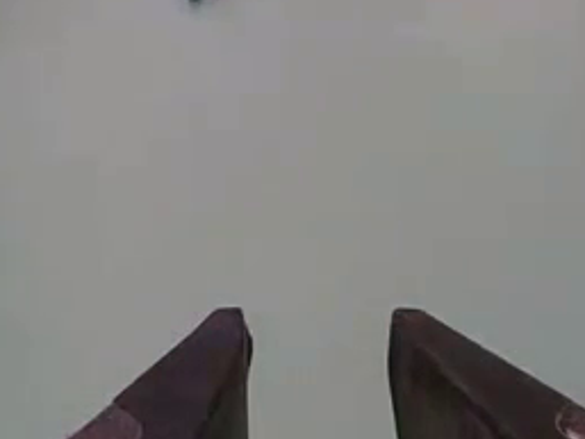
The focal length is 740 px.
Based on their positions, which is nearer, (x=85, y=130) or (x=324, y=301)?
(x=324, y=301)

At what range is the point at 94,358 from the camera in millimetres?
243

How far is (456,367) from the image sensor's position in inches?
3.36

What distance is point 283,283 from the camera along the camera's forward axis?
9.53 inches

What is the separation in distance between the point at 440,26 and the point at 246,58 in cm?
8.1

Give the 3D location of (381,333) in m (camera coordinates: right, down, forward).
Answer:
(0.026, 0.034, 0.221)

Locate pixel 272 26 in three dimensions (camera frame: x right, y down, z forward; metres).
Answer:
(-0.010, -0.086, 0.327)

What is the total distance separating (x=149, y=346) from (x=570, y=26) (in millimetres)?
194

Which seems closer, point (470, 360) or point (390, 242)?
point (470, 360)

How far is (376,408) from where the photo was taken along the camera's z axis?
0.207 meters

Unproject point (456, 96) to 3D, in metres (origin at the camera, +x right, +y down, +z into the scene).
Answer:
(0.059, -0.045, 0.274)

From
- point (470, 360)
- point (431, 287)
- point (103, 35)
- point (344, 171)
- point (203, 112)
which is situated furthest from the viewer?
point (103, 35)

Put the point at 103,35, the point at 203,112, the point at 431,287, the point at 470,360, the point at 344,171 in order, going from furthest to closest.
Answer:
the point at 103,35, the point at 203,112, the point at 344,171, the point at 431,287, the point at 470,360

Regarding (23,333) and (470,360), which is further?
(23,333)

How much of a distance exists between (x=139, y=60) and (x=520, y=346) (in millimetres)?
214

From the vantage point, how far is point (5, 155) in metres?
0.319

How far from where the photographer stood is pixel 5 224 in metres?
0.294

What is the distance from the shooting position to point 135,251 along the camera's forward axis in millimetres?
267

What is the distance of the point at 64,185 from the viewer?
0.977ft

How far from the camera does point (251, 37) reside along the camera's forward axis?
0.326 metres

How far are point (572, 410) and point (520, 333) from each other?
13.9 cm

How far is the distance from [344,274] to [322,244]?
15mm
